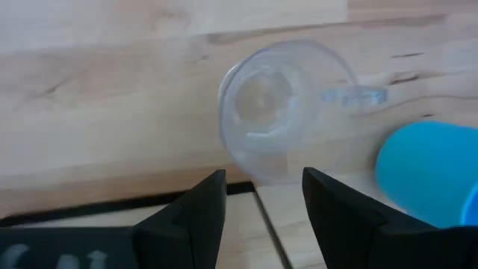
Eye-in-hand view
In this wrist-cam shot, is the blue mug on the left or the right side of the fingers?
=> Right for the blue mug.
From the camera, how far is the blue mug in cm?
=> Looks like 17.1 centimetres.
